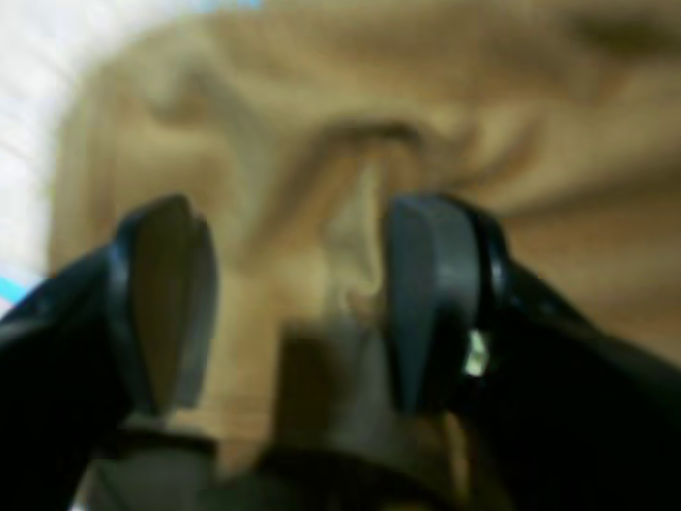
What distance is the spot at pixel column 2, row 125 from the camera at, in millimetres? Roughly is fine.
146 mm
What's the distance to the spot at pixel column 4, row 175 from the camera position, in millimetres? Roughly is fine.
143 mm
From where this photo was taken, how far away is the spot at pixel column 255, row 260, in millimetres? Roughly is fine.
117 mm
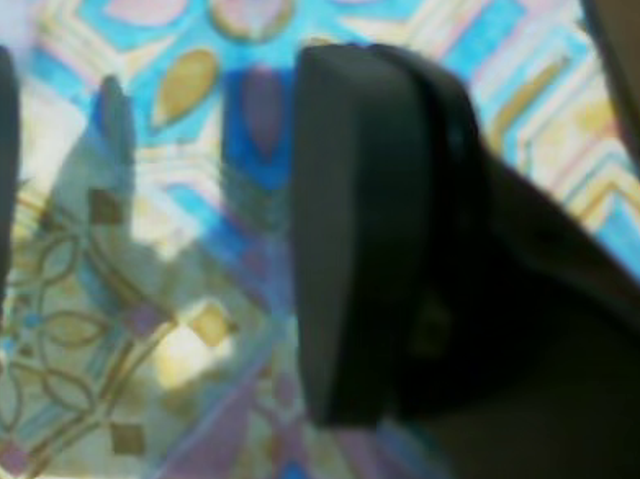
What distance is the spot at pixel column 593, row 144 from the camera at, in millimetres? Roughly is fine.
168 mm
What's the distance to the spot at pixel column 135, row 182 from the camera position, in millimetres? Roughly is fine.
176 mm
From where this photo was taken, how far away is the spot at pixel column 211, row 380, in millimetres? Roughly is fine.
187 mm
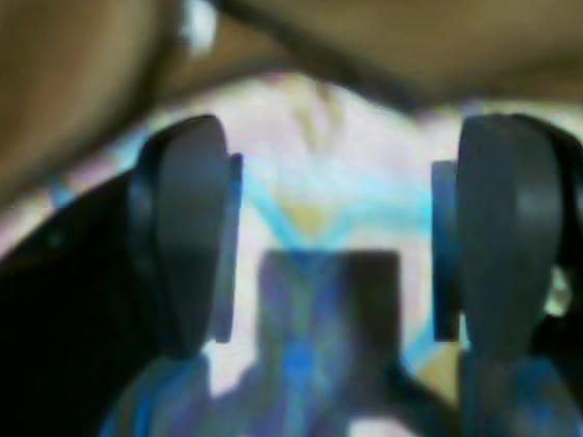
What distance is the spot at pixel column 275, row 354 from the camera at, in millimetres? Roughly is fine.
136 mm
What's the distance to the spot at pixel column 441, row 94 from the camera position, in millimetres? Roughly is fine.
141 mm
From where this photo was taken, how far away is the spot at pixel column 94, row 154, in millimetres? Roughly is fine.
144 mm
